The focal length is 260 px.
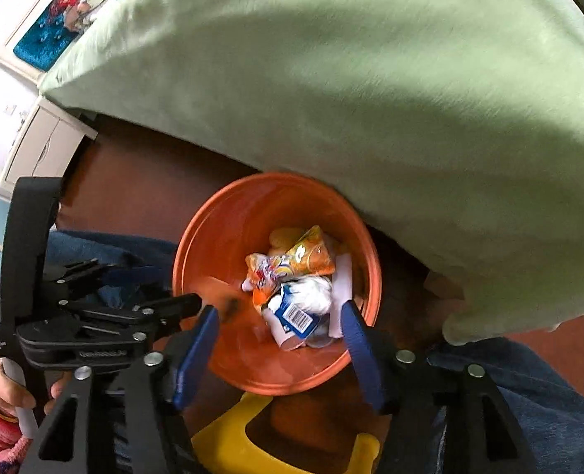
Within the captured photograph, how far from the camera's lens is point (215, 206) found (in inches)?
12.05

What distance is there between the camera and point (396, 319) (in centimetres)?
44.4

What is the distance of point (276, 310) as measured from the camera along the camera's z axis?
0.355 metres

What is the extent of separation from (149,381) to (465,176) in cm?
14.6

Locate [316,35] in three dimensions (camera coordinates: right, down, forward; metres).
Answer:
(0.012, -0.090, 0.088)

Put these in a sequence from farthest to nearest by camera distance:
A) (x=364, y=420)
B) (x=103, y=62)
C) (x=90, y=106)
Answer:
1. (x=90, y=106)
2. (x=364, y=420)
3. (x=103, y=62)

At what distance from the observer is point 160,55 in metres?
0.156

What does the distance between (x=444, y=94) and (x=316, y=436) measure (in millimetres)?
594

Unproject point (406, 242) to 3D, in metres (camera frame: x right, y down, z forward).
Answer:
(0.115, 0.004, 0.238)

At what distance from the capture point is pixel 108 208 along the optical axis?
87.6 cm

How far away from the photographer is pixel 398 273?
45.9 centimetres

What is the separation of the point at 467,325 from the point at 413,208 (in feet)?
0.502

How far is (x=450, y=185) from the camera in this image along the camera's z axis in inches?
4.34

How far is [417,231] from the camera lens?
0.637 feet

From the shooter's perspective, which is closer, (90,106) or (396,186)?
(396,186)

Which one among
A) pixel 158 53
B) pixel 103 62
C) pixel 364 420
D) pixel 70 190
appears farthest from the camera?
pixel 70 190

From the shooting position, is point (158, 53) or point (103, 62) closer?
point (158, 53)

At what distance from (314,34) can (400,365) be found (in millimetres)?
136

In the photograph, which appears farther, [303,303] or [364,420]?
[364,420]

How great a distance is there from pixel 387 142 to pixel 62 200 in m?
1.804

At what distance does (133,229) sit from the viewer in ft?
2.535

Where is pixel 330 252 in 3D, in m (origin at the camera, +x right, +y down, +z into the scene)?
(0.053, 0.022, 0.347)

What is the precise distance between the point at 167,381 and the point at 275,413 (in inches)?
20.58
